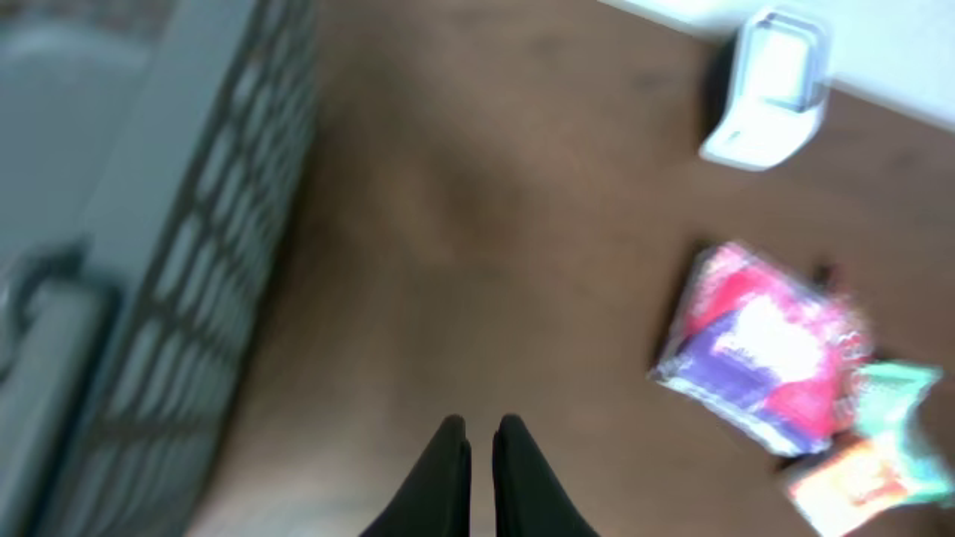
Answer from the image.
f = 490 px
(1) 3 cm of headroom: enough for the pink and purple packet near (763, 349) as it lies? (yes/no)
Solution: no
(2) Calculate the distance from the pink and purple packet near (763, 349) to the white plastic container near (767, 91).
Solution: Estimated: 24.4 cm.
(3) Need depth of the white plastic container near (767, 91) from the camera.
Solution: Around 44.5 cm.
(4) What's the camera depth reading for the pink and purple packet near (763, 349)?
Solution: I'd estimate 36.9 cm.
